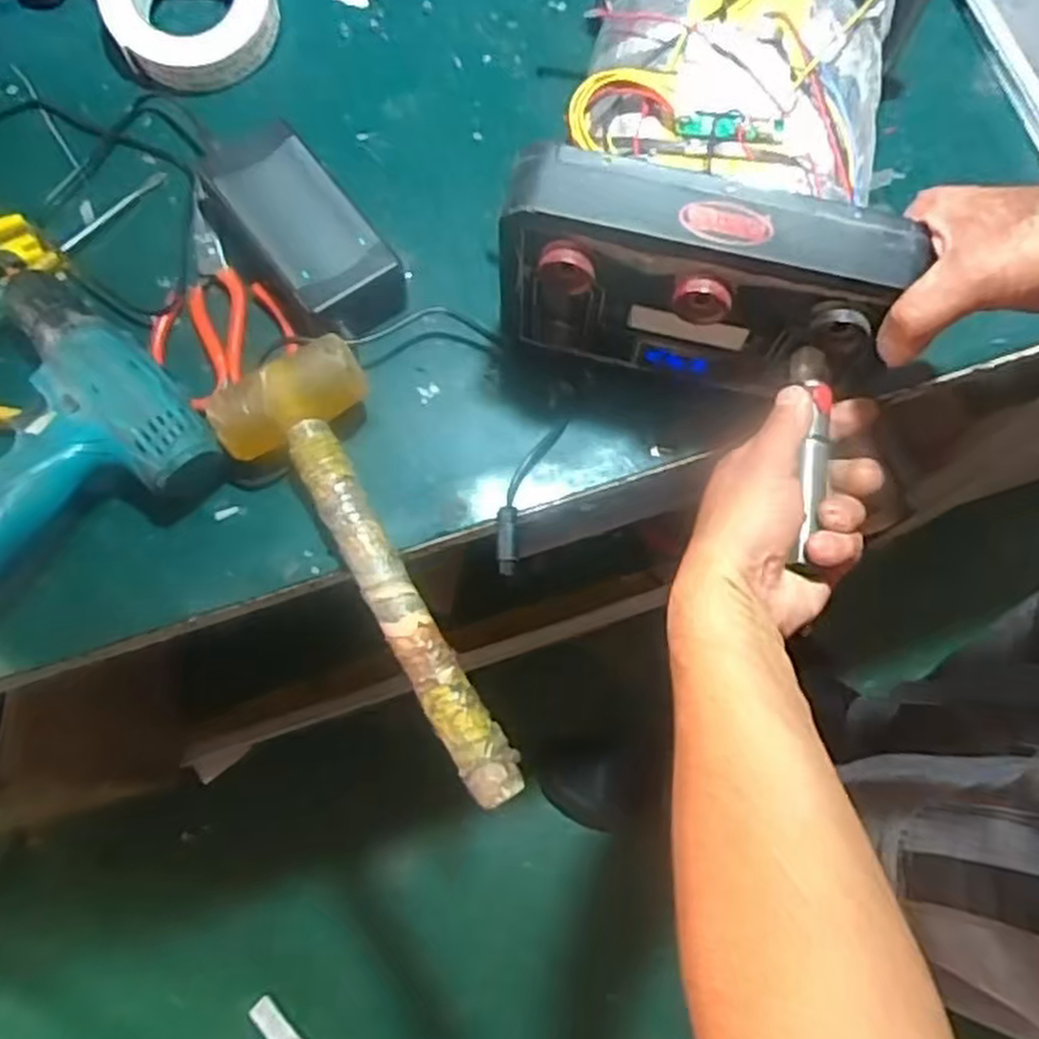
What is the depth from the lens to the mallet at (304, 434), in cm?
47.4
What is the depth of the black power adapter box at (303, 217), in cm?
54.2
